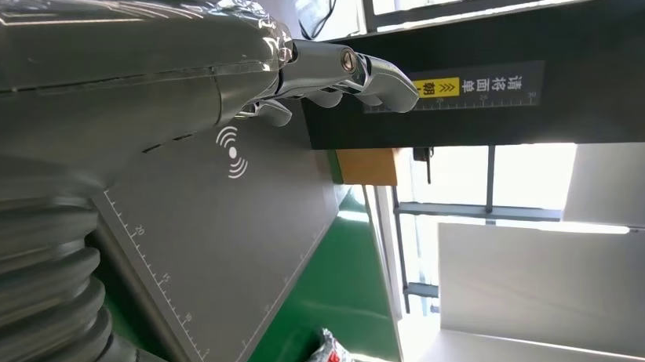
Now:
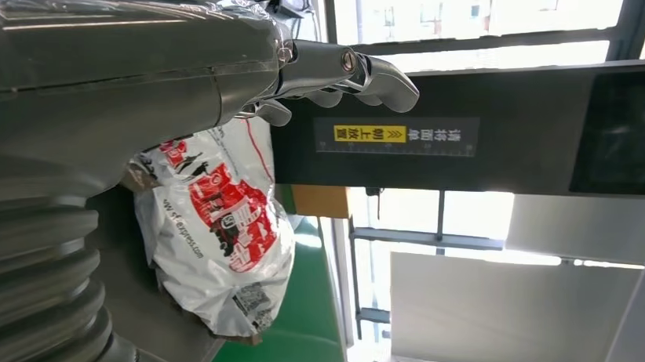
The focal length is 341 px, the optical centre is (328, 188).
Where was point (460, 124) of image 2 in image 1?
[521, 70]
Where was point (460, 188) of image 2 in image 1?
[521, 141]
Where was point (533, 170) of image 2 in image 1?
[609, 114]
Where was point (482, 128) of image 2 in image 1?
[547, 72]
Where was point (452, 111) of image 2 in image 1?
[511, 55]
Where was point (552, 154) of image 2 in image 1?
[633, 94]
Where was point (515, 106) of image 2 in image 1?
[587, 41]
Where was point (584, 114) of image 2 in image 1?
out of view
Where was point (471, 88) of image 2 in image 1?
[533, 27]
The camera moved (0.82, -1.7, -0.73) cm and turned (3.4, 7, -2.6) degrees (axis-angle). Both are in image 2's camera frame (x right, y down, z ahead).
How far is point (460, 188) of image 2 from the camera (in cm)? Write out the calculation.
Same point in image 1: (521, 141)
Lens distortion: small
Without the rotation = (521, 141) rotated by (-3.4, -7, 2.6) degrees = (470, 171)
Shift in y = 171 - 188 = -17 px
Pixels from centre = 171 - 188 = -17 px
Depth = (focal length * move down - pixels from centre * move ahead) / shift = (341 * (-1.7) - (-17) * (-0.73)) / (-17) = (-579.7 - 12.41) / (-17) = -592.11 / (-17) = 34.8 cm
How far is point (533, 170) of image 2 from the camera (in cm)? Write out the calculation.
Same point in image 1: (609, 114)
Lens distortion: small
Without the rotation = (609, 114) rotated by (-3.4, -7, 2.6) degrees = (545, 151)
Shift in y = 151 - 170 = -19 px
Pixels from centre = 151 - 188 = -37 px
Depth = (focal length * move down - pixels from centre * move ahead) / shift = (341 * (-1.7) - (-37) * (-0.73)) / (-19) = (-579.7 - 27.01) / (-19) = -606.71 / (-19) = 31.9 cm
